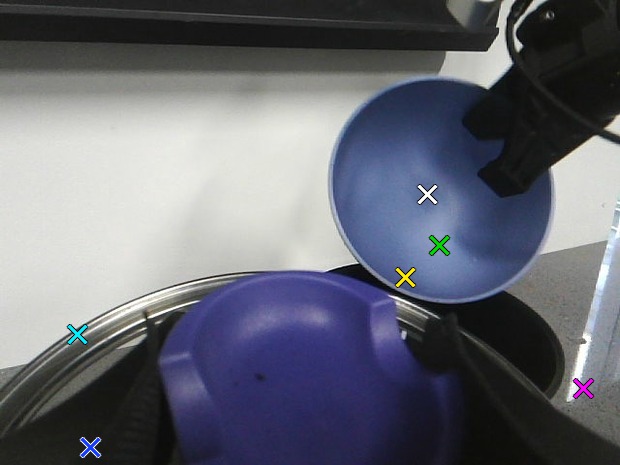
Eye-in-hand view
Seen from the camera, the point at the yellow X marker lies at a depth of 31.8 cm.
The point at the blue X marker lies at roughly 6.2 cm from the camera.
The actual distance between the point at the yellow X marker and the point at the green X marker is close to 4.1 cm.
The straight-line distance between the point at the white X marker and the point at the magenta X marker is 27.4 cm.
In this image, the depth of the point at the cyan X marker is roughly 17.7 cm.
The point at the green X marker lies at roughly 34.0 cm from the camera.
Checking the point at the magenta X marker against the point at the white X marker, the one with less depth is the point at the white X marker.
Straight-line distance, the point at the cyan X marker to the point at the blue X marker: 12.9 cm.
